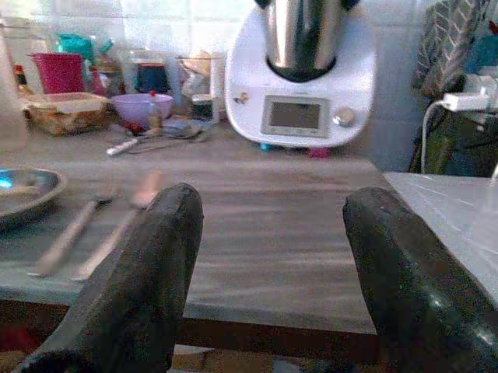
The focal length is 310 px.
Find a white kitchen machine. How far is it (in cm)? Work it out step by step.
Location: (299, 78)
Edge pixels: (226, 73), (374, 73)
Size in pixels = 374 - 226 = 148 px
Actual size ≈ 28.5 cm
Distance = focal length × actual size / size in pixels = 310 × 28.5 / 148 = 59.7 cm
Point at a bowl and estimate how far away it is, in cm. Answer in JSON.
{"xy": [137, 110], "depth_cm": 67.9}
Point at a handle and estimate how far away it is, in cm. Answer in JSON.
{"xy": [49, 260], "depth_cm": 26.5}
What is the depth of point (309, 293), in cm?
24.5
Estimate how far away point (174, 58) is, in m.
0.81
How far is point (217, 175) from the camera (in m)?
0.46
